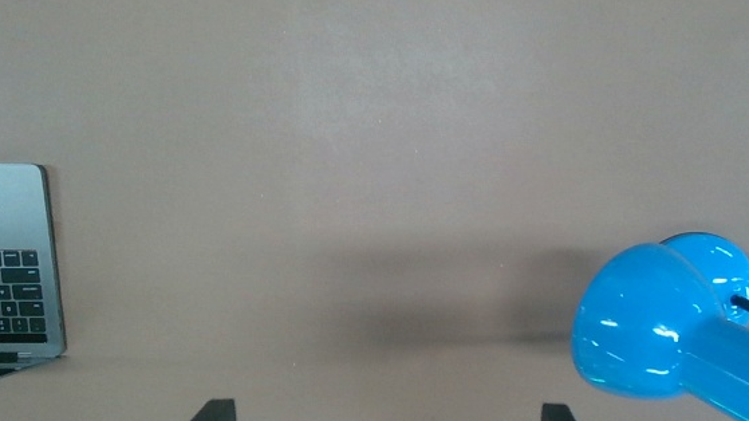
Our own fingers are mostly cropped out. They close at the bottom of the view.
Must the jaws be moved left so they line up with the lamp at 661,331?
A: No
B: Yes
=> A
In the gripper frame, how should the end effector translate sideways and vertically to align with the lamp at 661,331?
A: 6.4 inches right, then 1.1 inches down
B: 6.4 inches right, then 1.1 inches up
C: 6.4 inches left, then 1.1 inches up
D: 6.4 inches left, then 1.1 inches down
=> A
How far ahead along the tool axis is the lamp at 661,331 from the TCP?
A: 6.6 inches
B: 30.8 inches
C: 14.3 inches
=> A
